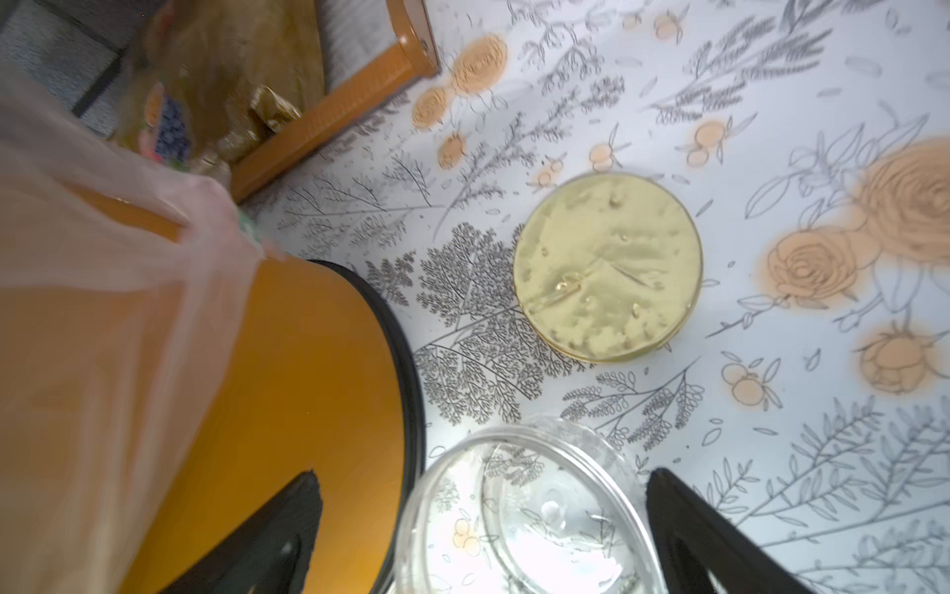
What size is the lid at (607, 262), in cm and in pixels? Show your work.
True size: about 8.2 cm
Edge pixels: (607, 173), (607, 360)
Size in pixels = 360 - 173 = 187 px
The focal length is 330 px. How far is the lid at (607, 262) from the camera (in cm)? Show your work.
Distance from the camera = focal length * true size / size in pixels = 330 * 8.2 / 187 = 14.5 cm
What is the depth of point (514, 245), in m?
0.185
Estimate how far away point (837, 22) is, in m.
0.141
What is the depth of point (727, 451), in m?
0.133
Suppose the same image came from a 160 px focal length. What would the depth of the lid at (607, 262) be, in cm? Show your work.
Distance from the camera = focal length * true size / size in pixels = 160 * 8.2 / 187 = 7.0 cm
